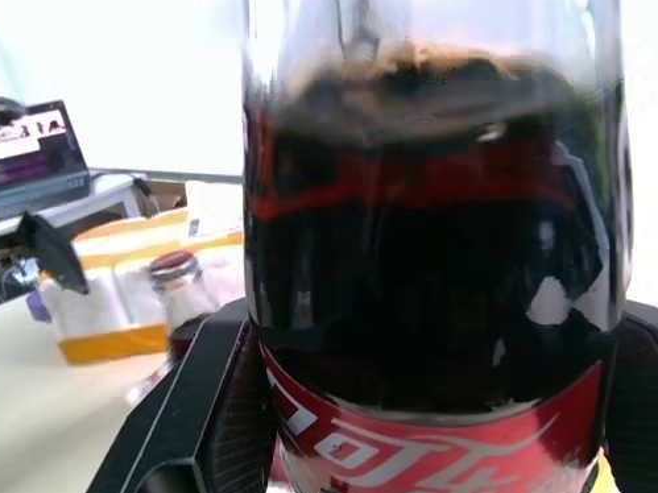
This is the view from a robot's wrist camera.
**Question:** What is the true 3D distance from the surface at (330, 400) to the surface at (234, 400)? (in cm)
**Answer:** 1.2

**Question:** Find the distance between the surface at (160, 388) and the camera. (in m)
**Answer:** 0.065

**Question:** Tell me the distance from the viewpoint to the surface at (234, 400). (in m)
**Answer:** 0.063

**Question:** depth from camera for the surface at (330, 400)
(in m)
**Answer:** 0.061

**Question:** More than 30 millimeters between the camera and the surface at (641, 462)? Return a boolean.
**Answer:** true

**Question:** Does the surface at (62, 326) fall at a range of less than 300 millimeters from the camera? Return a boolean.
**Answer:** false

